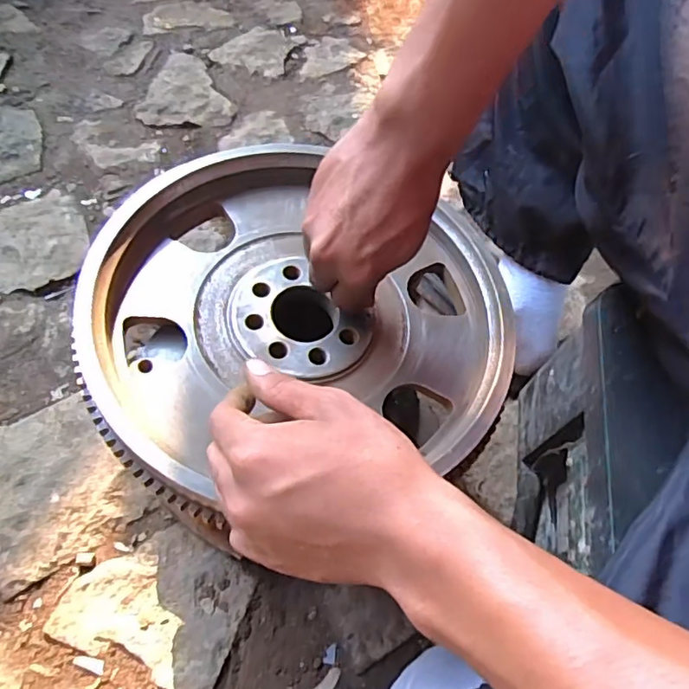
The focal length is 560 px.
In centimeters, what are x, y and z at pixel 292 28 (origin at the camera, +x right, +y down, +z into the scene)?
(-9.9, -59.6, 106.0)

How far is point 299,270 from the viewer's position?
44.4 centimetres

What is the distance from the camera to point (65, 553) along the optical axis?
0.580m

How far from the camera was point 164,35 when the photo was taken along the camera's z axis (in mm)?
1026

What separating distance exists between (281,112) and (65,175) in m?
0.356

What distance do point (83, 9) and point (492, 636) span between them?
48.96 inches

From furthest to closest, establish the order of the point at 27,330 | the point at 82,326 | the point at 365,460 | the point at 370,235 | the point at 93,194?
the point at 93,194 → the point at 27,330 → the point at 82,326 → the point at 370,235 → the point at 365,460

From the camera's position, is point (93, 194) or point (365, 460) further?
point (93, 194)

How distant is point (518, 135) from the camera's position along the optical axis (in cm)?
51.5

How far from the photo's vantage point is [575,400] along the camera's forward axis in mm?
501

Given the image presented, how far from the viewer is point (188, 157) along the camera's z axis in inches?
35.37

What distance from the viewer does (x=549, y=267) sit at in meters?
0.579

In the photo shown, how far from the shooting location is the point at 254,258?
45.3 centimetres

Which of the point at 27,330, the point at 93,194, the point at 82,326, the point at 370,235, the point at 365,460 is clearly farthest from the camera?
the point at 93,194

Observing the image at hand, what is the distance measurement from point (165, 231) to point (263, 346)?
5.06 inches

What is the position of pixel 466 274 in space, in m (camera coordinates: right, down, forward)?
(0.100, -0.057, 0.461)

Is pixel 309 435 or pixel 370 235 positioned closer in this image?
pixel 309 435

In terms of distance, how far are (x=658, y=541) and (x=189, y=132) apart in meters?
0.870

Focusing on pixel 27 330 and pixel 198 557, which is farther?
pixel 27 330

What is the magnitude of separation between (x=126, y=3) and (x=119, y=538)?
98.4cm

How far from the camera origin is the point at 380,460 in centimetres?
24.8

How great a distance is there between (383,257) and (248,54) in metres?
0.825

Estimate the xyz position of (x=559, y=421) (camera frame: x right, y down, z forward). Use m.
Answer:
(0.201, 0.072, 0.527)
